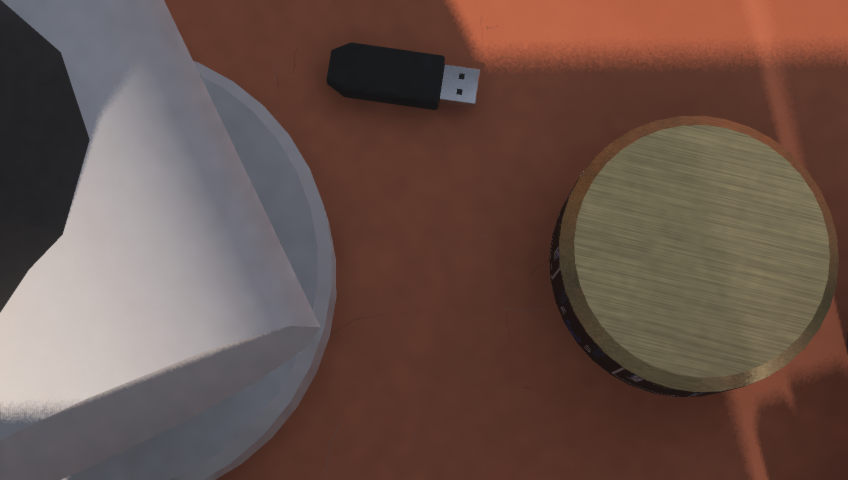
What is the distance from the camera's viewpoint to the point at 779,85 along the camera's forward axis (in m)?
0.438

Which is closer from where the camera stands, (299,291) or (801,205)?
(299,291)

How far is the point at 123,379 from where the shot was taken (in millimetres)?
233

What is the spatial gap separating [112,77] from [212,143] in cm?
2.7

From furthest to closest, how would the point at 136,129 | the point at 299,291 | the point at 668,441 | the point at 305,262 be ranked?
the point at 668,441 > the point at 305,262 > the point at 299,291 > the point at 136,129

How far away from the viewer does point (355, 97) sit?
1.417ft

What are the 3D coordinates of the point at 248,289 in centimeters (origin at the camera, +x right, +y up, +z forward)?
(-3.5, -1.0, 25.8)

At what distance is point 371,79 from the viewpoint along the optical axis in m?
0.426

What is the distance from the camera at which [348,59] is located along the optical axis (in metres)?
0.427

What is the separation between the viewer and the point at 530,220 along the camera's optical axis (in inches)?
16.90

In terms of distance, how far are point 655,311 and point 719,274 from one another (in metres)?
0.022

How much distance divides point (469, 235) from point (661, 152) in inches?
2.74

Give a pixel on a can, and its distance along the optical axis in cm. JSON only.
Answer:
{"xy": [694, 257], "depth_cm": 39.2}

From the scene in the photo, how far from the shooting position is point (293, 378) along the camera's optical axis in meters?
0.386

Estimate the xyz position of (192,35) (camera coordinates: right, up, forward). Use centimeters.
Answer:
(-7.8, 6.8, 43.9)

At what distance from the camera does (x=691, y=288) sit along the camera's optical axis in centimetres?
39.1

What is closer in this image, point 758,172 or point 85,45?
point 85,45

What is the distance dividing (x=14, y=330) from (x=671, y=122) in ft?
0.760
